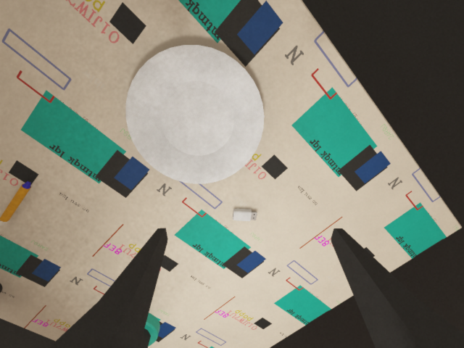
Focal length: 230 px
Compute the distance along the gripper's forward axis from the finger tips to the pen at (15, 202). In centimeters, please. The fingertips would come level with the pen at (15, 202) after a forward move of 16.4 centimeters.
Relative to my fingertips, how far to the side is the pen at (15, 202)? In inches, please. The off-center distance of the pen at (15, 202) from the gripper centerline is 12.1 inches left.
